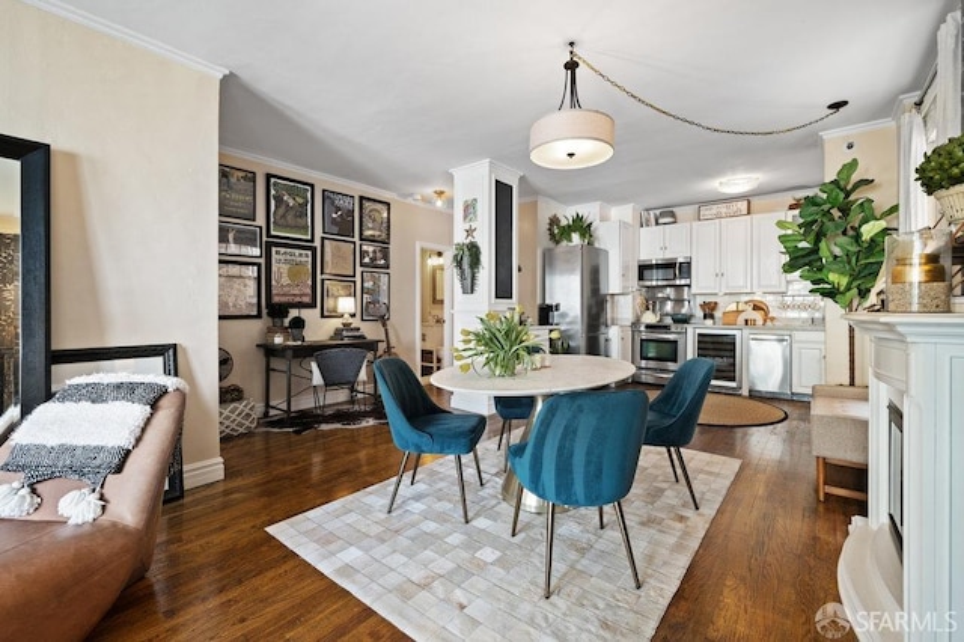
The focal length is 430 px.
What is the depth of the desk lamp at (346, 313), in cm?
513.7
